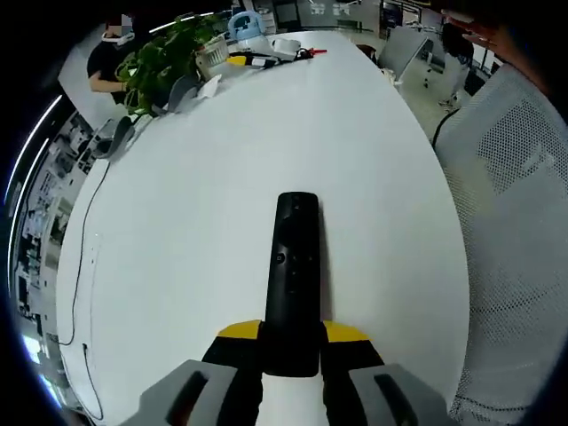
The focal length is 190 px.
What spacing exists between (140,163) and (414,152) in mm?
479

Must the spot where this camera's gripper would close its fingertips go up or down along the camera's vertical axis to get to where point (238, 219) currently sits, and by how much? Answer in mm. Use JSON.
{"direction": "up", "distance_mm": 55}

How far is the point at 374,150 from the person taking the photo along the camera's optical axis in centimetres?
19.7

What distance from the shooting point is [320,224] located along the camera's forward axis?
171 millimetres

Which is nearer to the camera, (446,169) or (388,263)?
(388,263)

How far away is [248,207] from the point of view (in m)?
0.190

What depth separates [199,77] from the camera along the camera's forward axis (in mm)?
353

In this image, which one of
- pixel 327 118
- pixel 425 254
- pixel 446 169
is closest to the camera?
pixel 425 254

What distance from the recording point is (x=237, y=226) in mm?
183

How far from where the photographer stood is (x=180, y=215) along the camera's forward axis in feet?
0.663

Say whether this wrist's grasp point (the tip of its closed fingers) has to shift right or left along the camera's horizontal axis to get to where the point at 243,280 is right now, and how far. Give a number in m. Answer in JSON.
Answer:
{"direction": "left", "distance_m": 0.042}

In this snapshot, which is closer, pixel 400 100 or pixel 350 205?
pixel 350 205

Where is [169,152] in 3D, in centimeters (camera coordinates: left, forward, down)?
(22.0, 26.5, -13.0)

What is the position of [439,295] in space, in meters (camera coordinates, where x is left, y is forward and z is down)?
(-0.138, 0.125, 0.066)

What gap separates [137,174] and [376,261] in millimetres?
420

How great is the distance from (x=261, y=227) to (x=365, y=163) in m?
0.133

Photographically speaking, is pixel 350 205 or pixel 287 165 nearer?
pixel 350 205

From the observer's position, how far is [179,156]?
25.1cm

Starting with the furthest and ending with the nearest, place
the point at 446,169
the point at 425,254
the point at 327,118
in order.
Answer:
the point at 327,118, the point at 446,169, the point at 425,254

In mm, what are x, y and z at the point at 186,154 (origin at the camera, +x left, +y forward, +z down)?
(168, 248, -111)

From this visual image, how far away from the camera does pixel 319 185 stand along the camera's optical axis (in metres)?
0.187

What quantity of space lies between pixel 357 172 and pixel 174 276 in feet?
0.757

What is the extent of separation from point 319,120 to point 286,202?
0.526ft

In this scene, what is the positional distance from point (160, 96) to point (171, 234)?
0.431 m

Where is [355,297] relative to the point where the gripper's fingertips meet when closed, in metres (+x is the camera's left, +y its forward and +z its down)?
(-0.055, 0.017, 0.010)

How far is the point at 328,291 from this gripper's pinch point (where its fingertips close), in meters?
0.040

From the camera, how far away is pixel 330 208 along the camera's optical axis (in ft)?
0.576
